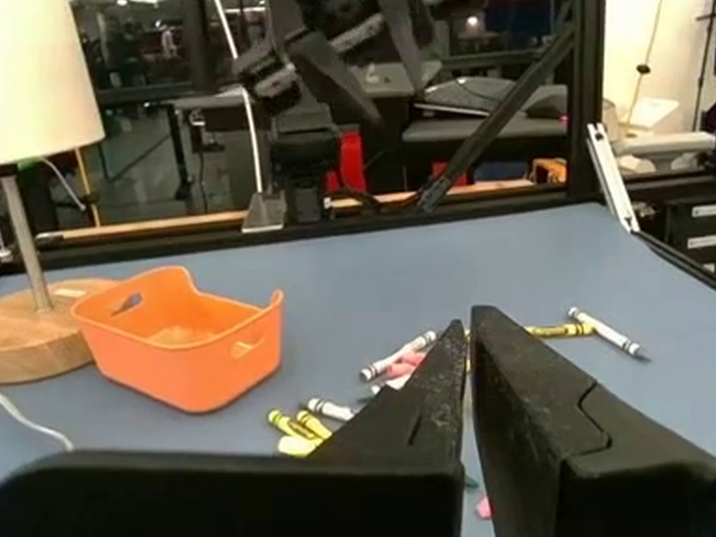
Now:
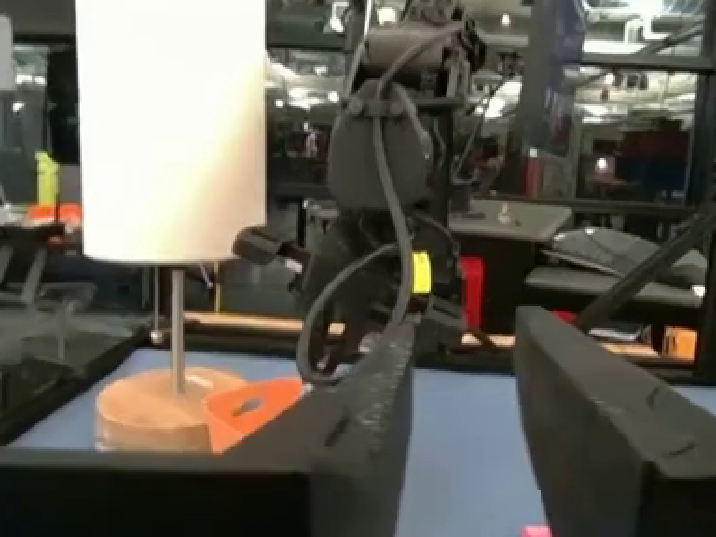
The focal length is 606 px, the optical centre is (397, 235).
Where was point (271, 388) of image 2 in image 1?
[149, 280]
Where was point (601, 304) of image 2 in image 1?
[472, 142]
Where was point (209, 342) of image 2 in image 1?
[83, 255]
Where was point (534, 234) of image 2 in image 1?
[403, 88]
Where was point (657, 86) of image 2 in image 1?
out of view
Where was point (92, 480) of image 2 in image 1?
on the gripper
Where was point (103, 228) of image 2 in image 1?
out of view
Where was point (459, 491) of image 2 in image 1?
[356, 338]
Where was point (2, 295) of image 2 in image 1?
out of view
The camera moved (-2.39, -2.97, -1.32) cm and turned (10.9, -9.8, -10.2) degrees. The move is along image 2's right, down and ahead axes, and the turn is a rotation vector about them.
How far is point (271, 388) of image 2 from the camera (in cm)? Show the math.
Same point in image 1: (149, 280)
Lens distortion: small
With the camera's turn undone = (149, 280) rotated by (-10.9, 9.8, 10.2) degrees = (244, 358)
Disparity in y = 358 − 388 = -30 px
Pixels from centre = 358 − 235 = 123 px
Depth = (focal length × move down − pixels from centre × move ahead) / disparity = (606 × (-2.97) − 123 × (-1.32)) / (-30) = (-1799.82 − (-162.36)) / (-30) = -1637.46 / (-30) = 54.6 cm
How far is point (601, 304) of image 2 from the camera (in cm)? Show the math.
Same point in image 1: (472, 142)
Lens distortion: small
With the camera's turn undone = (472, 142) rotated by (-10.9, 9.8, 10.2) degrees = (585, 281)
Disparity in y = 281 − 304 = -23 px
Pixels from centre = 281 − 235 = 46 px
Depth = (focal length × move down − pixels from centre × move ahead) / disparity = (606 × (-2.97) − 46 × (-1.32)) / (-23) = (-1799.82 − (-60.72)) / (-23) = -1739.1 / (-23) = 75.6 cm
